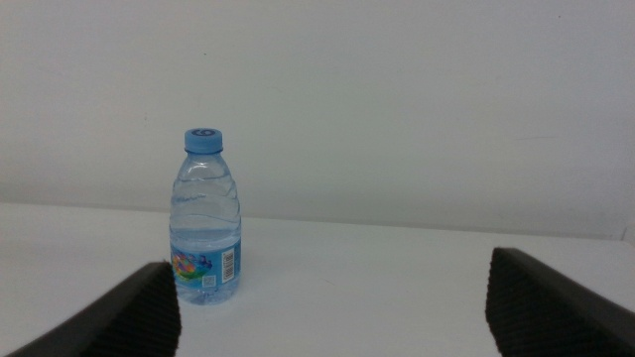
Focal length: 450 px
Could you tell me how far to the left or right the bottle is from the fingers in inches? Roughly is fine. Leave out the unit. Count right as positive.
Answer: -4
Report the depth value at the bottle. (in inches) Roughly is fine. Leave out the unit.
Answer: 16
